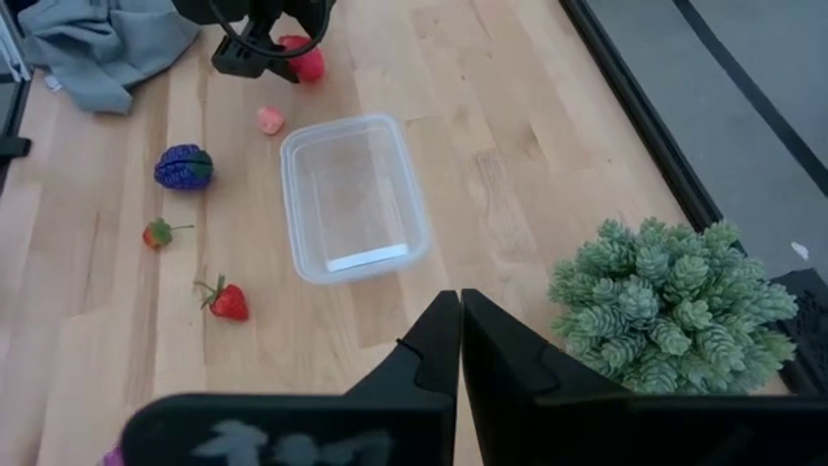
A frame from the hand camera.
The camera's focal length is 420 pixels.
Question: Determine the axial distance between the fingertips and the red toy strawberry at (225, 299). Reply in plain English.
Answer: Depth-wise, along the approach, the red toy strawberry at (225, 299) lies in front of the fingers by 9.3 inches.

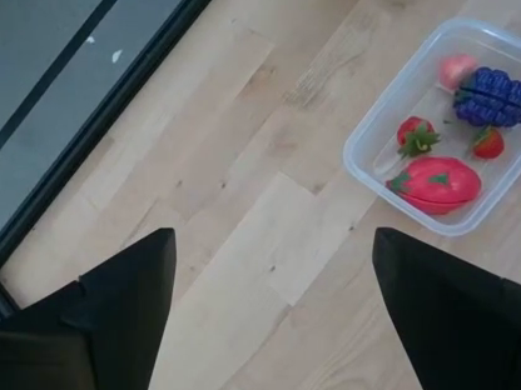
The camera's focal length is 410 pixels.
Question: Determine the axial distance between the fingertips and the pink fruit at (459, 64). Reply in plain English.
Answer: Depth-wise, along the approach, the pink fruit at (459, 64) lies in front of the fingers by 11.1 inches.

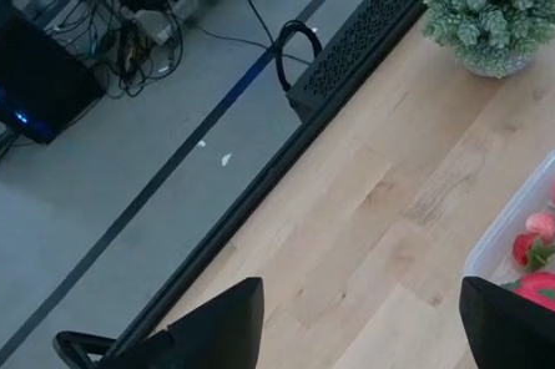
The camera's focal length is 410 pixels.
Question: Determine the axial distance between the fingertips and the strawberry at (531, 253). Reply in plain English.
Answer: Depth-wise, along the approach, the strawberry at (531, 253) lies in front of the fingers by 9.5 inches.

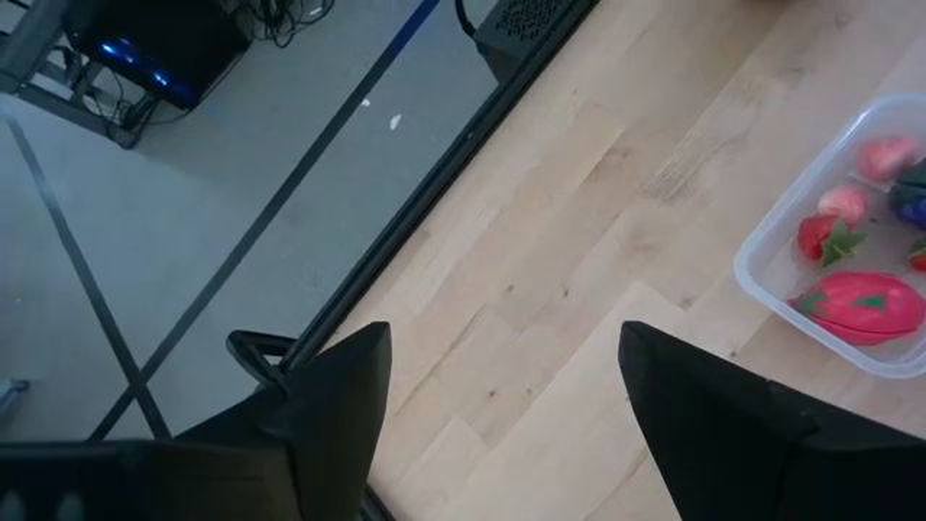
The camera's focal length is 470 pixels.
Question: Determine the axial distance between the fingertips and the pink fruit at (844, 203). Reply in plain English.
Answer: Depth-wise, along the approach, the pink fruit at (844, 203) lies in front of the fingers by 8.9 inches.

